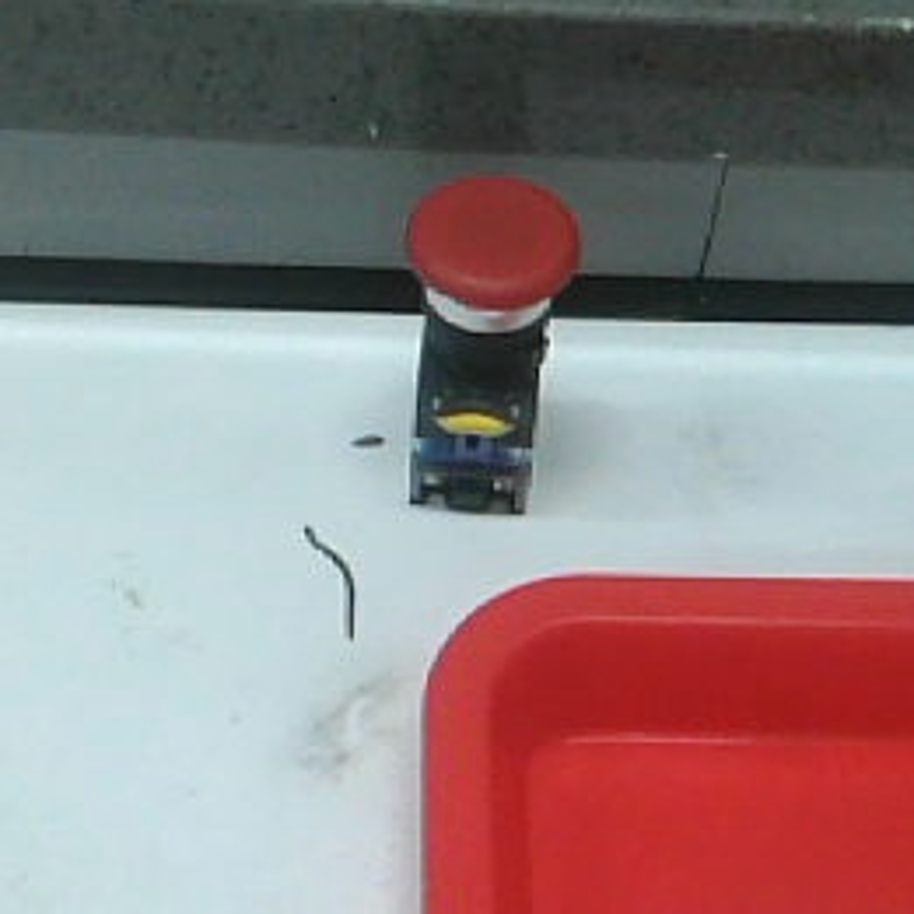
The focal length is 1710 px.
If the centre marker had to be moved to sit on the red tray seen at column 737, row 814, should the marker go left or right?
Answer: right
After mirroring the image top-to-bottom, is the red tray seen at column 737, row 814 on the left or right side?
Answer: right
